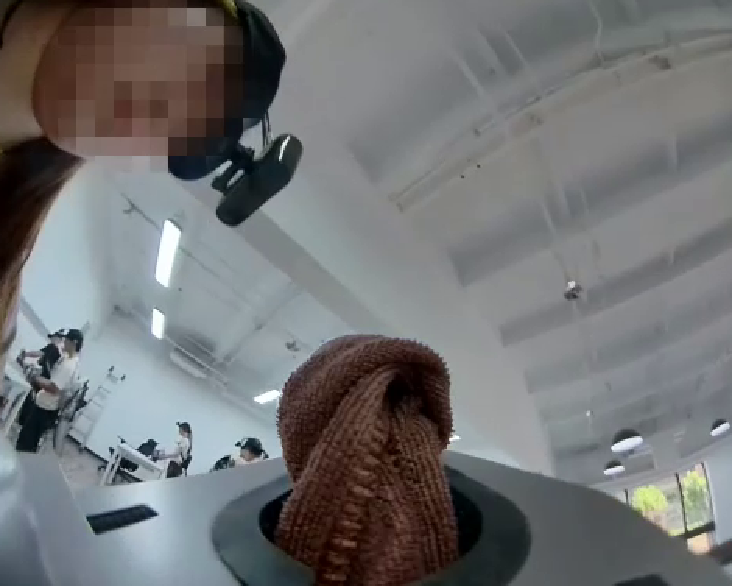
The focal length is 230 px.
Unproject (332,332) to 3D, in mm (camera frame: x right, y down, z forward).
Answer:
(-599, 700, 4120)

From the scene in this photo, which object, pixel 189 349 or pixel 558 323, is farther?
pixel 189 349

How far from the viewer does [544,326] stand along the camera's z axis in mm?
2967

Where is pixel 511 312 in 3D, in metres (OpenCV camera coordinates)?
(2.134, 0.238, 3.110)

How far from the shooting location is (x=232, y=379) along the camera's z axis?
5.700m

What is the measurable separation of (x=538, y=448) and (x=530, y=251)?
4.035 meters

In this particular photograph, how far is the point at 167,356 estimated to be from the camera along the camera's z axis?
5.177 m

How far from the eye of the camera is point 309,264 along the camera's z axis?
3.968ft

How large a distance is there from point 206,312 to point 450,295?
182.02 inches

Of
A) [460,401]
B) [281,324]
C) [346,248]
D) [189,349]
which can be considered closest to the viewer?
[346,248]

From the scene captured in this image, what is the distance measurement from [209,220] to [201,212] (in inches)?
5.73

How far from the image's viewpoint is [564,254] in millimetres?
2311

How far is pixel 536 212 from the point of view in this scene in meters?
2.140

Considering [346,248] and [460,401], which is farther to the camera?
[460,401]

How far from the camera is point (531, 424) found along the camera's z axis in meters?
3.472

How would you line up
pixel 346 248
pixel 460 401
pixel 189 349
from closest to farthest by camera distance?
pixel 346 248 → pixel 460 401 → pixel 189 349

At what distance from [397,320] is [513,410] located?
278.4cm

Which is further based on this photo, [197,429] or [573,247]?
[197,429]

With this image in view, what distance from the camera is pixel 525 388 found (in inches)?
149.26

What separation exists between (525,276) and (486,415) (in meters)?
1.815

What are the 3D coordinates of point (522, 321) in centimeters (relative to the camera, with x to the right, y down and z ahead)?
(241.2, 38.7, 319.9)

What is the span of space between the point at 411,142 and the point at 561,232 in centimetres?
183.5

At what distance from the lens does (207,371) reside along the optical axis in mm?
5328
